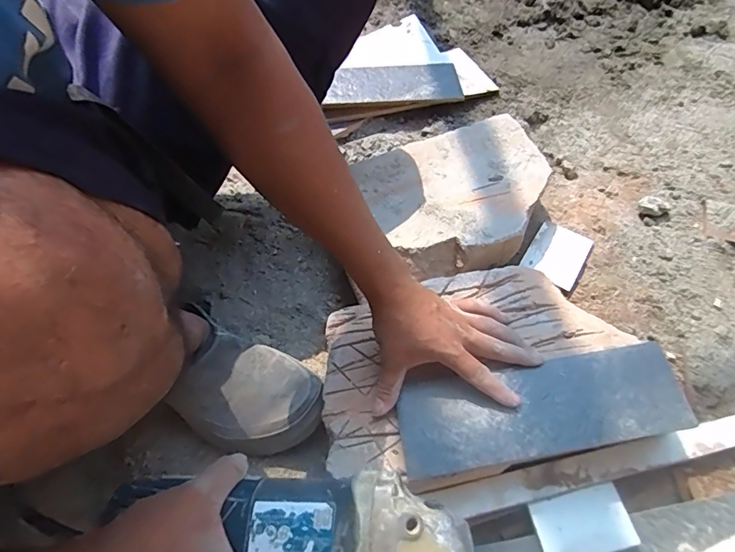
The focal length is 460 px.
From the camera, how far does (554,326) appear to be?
1.570 feet

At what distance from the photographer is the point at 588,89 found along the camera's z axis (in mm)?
763

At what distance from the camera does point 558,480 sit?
0.451 m

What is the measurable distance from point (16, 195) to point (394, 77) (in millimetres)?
699

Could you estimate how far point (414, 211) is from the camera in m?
0.577

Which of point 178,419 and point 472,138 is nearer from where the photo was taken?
point 178,419

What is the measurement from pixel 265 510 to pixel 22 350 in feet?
0.748

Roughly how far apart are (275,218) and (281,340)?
187mm

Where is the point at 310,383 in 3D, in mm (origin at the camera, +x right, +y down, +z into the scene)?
(-58, 114, 506)

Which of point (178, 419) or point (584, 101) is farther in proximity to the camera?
point (584, 101)

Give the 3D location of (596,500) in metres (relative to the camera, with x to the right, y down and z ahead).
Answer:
(0.222, 0.216, 0.440)

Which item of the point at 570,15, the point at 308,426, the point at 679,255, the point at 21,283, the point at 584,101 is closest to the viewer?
the point at 21,283

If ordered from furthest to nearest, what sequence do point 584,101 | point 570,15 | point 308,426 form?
point 570,15, point 584,101, point 308,426

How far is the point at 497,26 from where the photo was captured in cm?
89.4

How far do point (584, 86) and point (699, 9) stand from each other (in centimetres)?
36.6

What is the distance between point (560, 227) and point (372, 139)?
1.078 feet

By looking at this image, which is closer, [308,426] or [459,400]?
[459,400]

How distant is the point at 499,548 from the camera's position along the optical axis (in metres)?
0.436

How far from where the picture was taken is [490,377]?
1.408 feet

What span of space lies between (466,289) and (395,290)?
0.411ft

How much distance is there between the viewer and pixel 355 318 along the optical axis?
20.71 inches

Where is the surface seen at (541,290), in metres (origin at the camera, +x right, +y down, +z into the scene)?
(0.199, 0.016, 0.513)

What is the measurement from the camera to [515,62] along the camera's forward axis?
827 mm
